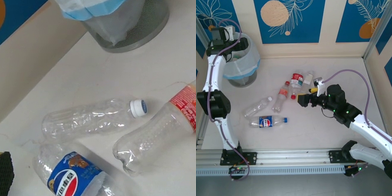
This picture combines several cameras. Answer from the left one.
For the jaws to reach the Pepsi bottle located at <80, 189>, they need to travel 6.6 centimeters to the left, 22.6 centimeters down and 16.7 centimeters forward.
The red-labelled bottle located at <177, 120> lies ahead of the gripper tips, along the gripper axis, by 20.9 centimeters.
Seen from the wrist camera, the red-labelled bottle located at <177, 120> is offset from the fingertips by 7.6 centimeters to the right.
